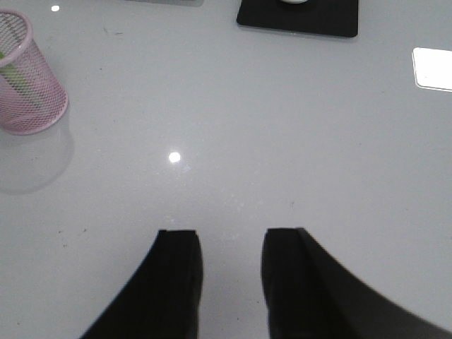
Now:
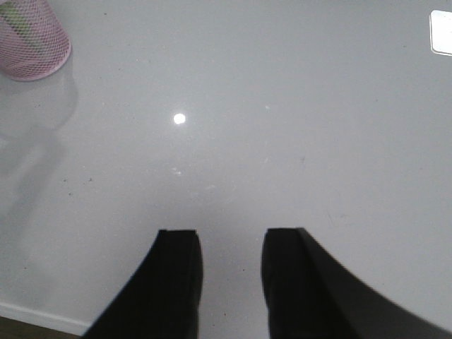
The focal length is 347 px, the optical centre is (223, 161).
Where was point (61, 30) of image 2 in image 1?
[58, 86]
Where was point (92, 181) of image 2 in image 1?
[86, 231]
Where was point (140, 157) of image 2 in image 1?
[134, 206]
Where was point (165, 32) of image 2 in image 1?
[158, 85]
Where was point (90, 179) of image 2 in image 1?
[84, 230]
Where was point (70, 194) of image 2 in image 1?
[64, 245]
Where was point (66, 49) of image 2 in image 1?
[63, 103]
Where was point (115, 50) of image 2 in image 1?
[110, 103]
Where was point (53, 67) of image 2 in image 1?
[50, 121]
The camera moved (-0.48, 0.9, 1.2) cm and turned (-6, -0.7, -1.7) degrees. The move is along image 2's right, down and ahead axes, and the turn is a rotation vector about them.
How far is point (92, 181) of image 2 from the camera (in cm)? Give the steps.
In image 1: (86, 231)
Lens distortion: small
Without the rotation = (86, 231) rotated by (6, 0.7, 1.7) degrees = (91, 190)
Shift in y = 190 − 181 = 9 px, too small to triangulate
Depth by eye ≈ 32.6 cm
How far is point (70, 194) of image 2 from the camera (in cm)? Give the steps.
In image 1: (64, 245)
Lens distortion: small
Without the rotation = (64, 245) rotated by (6, 0.7, 1.7) degrees = (70, 202)
Shift in y = 202 − 194 = 8 px, too small to triangulate
Depth by eye ≈ 32.2 cm
